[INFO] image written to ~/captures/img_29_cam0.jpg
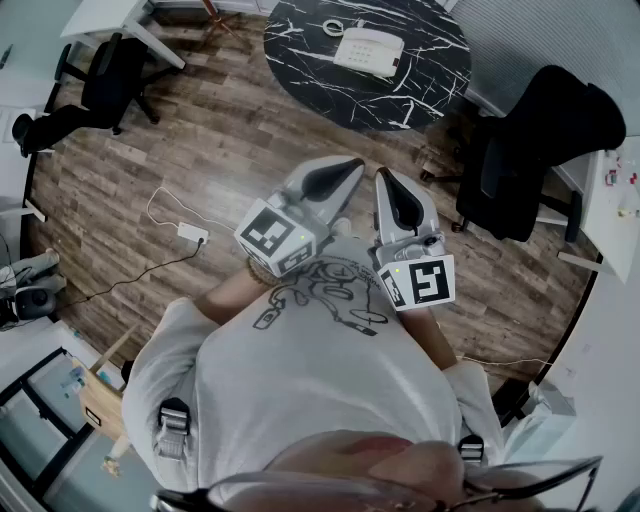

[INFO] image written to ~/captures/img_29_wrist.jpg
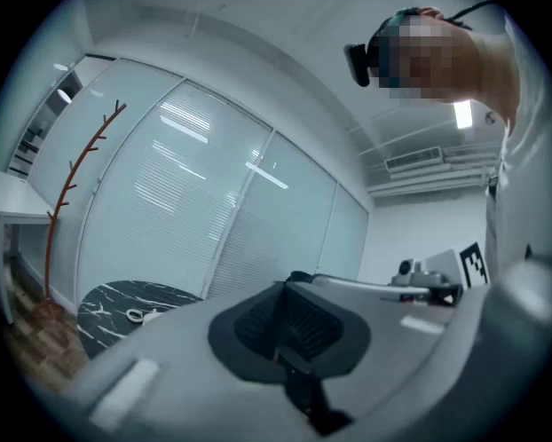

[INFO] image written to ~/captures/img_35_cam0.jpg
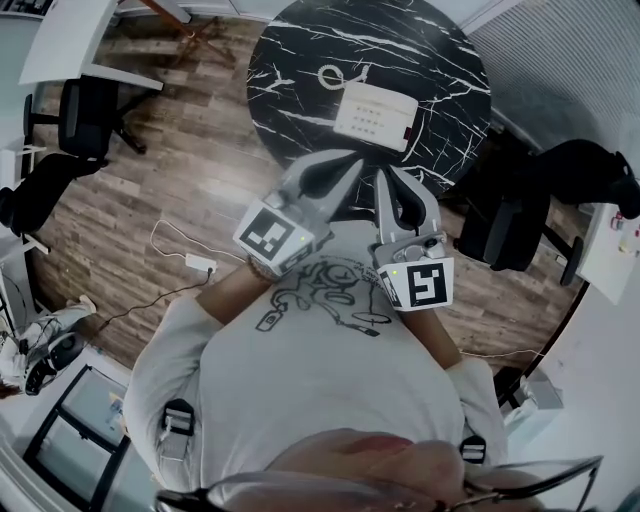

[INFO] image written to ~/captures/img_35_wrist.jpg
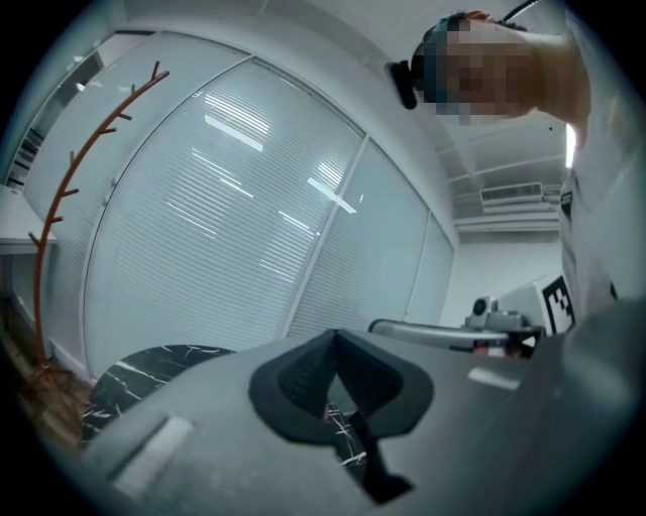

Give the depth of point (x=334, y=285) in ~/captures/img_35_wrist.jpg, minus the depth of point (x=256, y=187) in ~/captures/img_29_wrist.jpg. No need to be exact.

-0.3 m.

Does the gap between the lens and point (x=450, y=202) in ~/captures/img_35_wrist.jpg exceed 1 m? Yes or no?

Yes.

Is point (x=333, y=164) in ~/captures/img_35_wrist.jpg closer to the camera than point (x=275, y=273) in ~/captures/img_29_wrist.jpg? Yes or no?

Yes.

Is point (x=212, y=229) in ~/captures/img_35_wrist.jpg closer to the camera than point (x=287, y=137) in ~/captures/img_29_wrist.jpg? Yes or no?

Yes.

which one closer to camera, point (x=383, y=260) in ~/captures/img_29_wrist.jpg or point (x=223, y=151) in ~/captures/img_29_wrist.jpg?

Point (x=223, y=151) in ~/captures/img_29_wrist.jpg.

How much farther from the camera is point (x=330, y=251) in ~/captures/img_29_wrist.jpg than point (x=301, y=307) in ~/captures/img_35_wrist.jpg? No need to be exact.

0.9 m.

